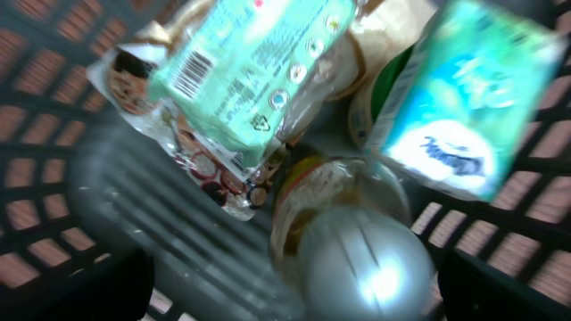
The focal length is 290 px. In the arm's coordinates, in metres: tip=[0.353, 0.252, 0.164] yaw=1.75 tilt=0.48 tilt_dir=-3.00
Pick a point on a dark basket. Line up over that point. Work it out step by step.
Dark basket: at (100, 199)
Where the gripper would land: (281, 208)
Offset right in the image ≈ -0.139 m
Offset up in the image ≈ 0.006 m
Image right, in the arm's axes = (cos(yaw), sin(yaw)) = (cos(1.75), sin(1.75)) = (-0.178, 0.984)
Image up, in the arm's axes = (-sin(yaw), cos(yaw)) = (-0.984, -0.178)
Move = offset right × image right + offset up × image up = -0.139 × (-0.178, 0.984) + 0.006 × (-0.984, -0.178) = (0.019, -0.138) m
Goal = tip + move = (0.353, 0.252) + (0.019, -0.138) = (0.372, 0.114) m
Distance to move = √(0.019² + (-0.138)²) = 0.139 m
Lined up to begin with (within 0.02 m)? 0.139 ≥ 0.02, so no
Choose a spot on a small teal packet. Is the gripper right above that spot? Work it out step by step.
Small teal packet: at (233, 77)
Where the gripper would land: (281, 208)
Offset right in the image ≈ -0.028 m
Offset up in the image ≈ 0.083 m
Image right, in the arm's axes = (cos(yaw), sin(yaw)) = (cos(1.75), sin(1.75)) = (-0.178, 0.984)
Image up, in the arm's axes = (-sin(yaw), cos(yaw)) = (-0.984, -0.178)
Move = offset right × image right + offset up × image up = -0.028 × (-0.178, 0.984) + 0.083 × (-0.984, -0.178) = (-0.077, -0.042) m
Goal = tip + move = (0.353, 0.252) + (-0.077, -0.042) = (0.276, 0.210) m
Distance to move = √((-0.077)² + (-0.042)²) = 0.088 m
Lined up (within 0.02 m)? 0.088 ≥ 0.02, so no
